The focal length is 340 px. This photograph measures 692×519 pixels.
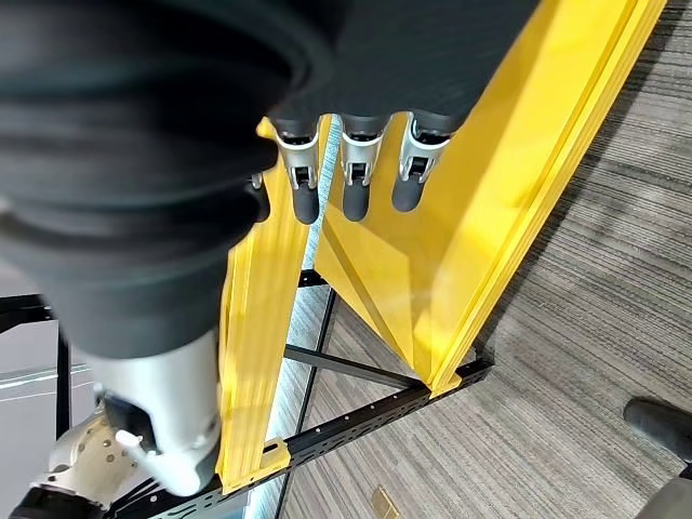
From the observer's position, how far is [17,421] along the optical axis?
2.982ft

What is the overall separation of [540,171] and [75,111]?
475 mm

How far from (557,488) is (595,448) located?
0.382 ft

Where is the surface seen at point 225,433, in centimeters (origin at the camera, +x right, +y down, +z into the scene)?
(-10.5, 15.9, 34.9)

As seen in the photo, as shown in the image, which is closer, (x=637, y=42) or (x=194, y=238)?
(x=194, y=238)

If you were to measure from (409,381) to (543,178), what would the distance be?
0.39 m

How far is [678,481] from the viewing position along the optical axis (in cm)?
34.1

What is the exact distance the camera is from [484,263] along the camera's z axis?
48.3 cm

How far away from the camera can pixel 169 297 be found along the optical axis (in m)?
0.06

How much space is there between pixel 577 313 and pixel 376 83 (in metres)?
0.66

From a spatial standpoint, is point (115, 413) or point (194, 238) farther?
point (115, 413)

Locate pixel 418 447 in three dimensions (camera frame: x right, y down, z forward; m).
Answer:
(0.235, 0.443, 0.891)

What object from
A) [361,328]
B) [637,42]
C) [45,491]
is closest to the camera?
[45,491]

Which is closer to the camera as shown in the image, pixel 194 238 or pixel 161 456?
pixel 194 238

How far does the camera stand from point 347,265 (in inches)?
30.00

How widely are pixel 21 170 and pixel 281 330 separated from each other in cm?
26.1

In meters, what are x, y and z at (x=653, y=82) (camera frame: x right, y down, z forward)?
(0.456, -0.272, 0.470)

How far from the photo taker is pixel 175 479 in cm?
9.7

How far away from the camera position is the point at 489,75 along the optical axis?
0.07 meters

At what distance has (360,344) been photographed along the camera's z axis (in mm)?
1023

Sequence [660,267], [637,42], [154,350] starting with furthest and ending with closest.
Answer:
[660,267], [637,42], [154,350]

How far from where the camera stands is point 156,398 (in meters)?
0.08

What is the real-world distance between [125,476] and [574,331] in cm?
65.8
